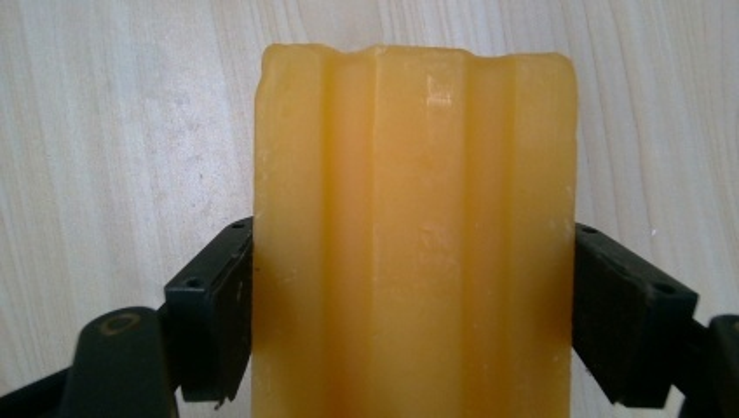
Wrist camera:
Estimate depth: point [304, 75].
77 millimetres.
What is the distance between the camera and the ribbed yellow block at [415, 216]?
75 millimetres.
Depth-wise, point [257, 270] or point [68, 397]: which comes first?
Point [68, 397].
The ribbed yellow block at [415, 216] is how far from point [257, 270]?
34 millimetres.
